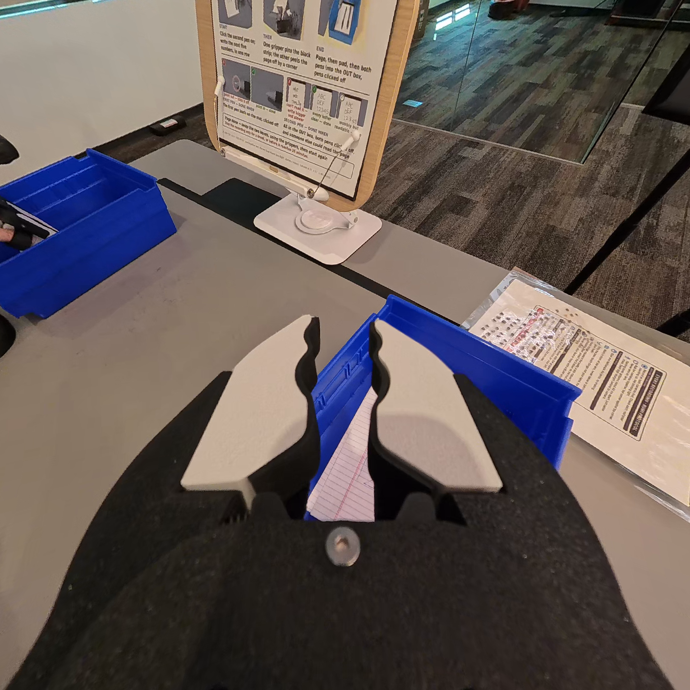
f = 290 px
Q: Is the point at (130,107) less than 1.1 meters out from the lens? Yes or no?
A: no
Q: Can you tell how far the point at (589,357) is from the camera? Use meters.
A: The point at (589,357) sits about 0.407 meters away.
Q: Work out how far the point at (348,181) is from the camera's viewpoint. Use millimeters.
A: It's 371 millimeters away.
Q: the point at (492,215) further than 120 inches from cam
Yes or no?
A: no
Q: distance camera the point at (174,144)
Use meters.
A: Looks like 0.780 meters.
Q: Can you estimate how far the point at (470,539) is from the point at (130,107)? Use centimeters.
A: That's roughly 353.3 centimeters.
